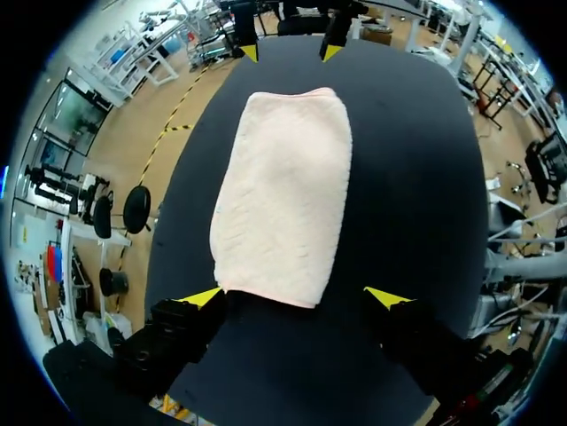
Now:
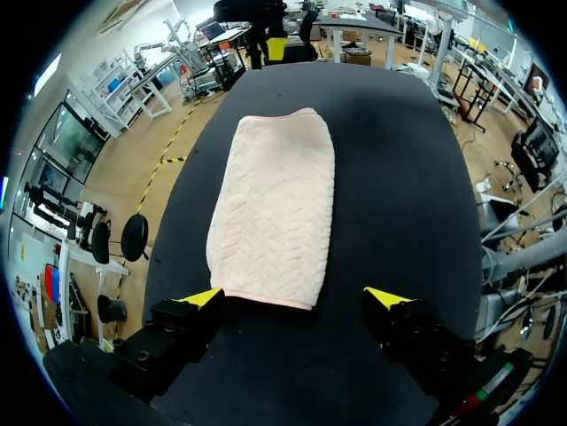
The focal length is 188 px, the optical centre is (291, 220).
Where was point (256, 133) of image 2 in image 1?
[267, 112]
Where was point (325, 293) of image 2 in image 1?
[329, 290]
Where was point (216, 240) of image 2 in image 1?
[220, 229]
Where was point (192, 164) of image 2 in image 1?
[198, 140]
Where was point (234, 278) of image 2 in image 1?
[238, 271]
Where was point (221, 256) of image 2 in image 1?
[225, 247]
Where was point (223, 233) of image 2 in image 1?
[228, 222]
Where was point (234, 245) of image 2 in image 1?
[239, 236]
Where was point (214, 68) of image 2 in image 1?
[224, 35]
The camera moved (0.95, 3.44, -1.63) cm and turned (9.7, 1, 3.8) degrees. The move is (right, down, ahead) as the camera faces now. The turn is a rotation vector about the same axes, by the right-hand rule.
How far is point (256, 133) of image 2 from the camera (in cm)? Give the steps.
Same point in image 1: (267, 112)
Lens distortion: too large to triangulate
Depth: about 33.5 cm
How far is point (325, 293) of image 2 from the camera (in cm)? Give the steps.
Same point in image 1: (329, 290)
Lens distortion: small
Corrected for the turn = (329, 290) rotated by (-9.7, -1, -3.8) degrees = (335, 326)
Parallax in y = 326 - 293 = 33 px
Pixels from centre = 326 - 220 = 106 px
Depth = (focal length * move down - pixels from centre * move ahead) / parallax = (188 * 3.44 - 106 * (-1.63)) / 33 = (646.72 - (-172.78)) / 33 = 819.5 / 33 = 24.8 cm
